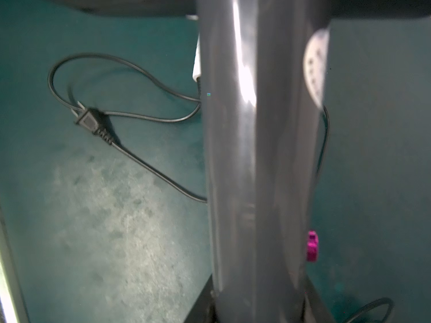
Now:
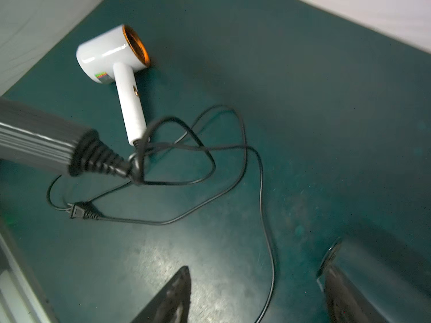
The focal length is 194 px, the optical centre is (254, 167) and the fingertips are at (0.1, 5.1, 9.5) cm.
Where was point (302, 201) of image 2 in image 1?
[355, 257]
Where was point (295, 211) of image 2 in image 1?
[343, 265]
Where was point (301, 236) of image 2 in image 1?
[339, 294]
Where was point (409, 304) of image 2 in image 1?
out of view
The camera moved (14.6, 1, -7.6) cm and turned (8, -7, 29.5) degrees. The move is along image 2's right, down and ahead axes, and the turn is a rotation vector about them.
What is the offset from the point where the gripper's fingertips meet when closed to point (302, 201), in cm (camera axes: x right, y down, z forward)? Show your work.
In image 1: (355, 257)
Lens distortion: small
Corrected for the turn = (355, 257) rotated by (-8, 7, -29.5) degrees = (439, 221)
Shift in x = 439 − 302 = 137 px
Pixels from centre = 439 − 254 = 185 px
Depth = (focal length × move right − pixels from centre × move ahead) / shift = (194 × 14.6 − 185 × (-7.6)) / 137 = (2832.4 − (-1406)) / 137 = 4238.4 / 137 = 30.9 cm
Right of the camera ≈ 7.6 cm
Down from the camera ≈ 5.0 cm
From the fingertips = (right, down, depth) − fingertips = (7.6, 5.0, 30.9) − (0.1, 5.1, 9.5) = (7.5, -0.1, 21.4) cm
Between the fingers? no
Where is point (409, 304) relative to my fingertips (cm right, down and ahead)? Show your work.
In image 1: out of view, so can't triangulate
Depth ≈ 20.3 cm
Right of the camera ≈ 16.1 cm
Down from the camera ≈ 13.5 cm
From the fingertips = (right, down, depth) − fingertips = (16.1, 13.5, 20.3) − (0.1, 5.1, 9.5) = (16.0, 8.4, 10.8) cm
Between the fingers? no
